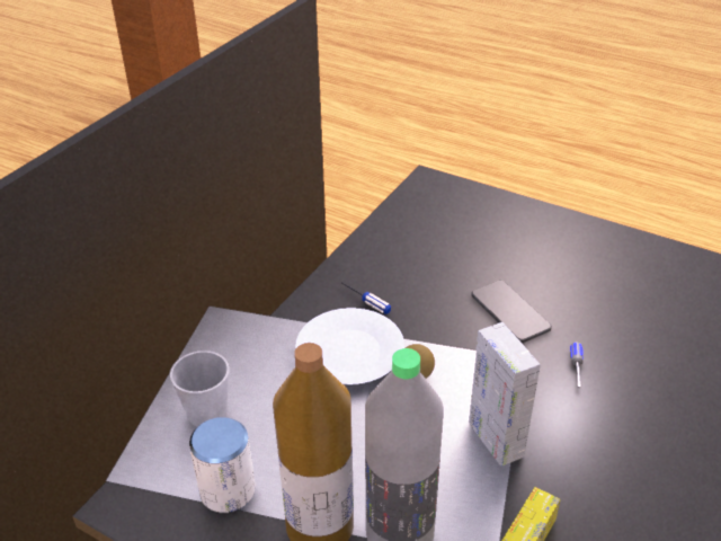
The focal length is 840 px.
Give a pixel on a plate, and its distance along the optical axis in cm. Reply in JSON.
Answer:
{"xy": [354, 343], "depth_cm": 134.6}

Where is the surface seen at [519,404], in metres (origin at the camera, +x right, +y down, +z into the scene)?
(0.206, 0.172, 1.089)

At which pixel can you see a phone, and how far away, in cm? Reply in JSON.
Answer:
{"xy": [512, 310], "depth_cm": 139.9}

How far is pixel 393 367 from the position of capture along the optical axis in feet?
2.91

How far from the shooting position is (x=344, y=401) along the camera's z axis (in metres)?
0.93

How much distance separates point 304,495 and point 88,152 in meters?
0.63

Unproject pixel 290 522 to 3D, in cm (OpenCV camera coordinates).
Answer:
(-8.7, 31.1, 104.3)

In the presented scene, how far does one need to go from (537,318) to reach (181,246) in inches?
25.71

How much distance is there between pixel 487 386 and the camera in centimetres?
112.8

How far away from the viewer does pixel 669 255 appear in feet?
5.00

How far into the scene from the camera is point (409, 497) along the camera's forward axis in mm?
968

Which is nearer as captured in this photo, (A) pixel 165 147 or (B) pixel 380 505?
(B) pixel 380 505

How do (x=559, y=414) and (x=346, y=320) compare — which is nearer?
(x=559, y=414)

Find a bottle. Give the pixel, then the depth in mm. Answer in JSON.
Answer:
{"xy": [314, 450], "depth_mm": 930}

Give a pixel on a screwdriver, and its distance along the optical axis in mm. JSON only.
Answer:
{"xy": [373, 301], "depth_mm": 1407}

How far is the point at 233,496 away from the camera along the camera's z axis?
108.5 cm

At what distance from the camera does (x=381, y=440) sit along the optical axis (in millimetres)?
917

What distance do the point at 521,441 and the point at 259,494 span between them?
359 millimetres

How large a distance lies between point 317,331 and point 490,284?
31.7cm

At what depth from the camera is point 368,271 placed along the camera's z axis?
1496mm

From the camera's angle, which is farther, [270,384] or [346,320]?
[346,320]
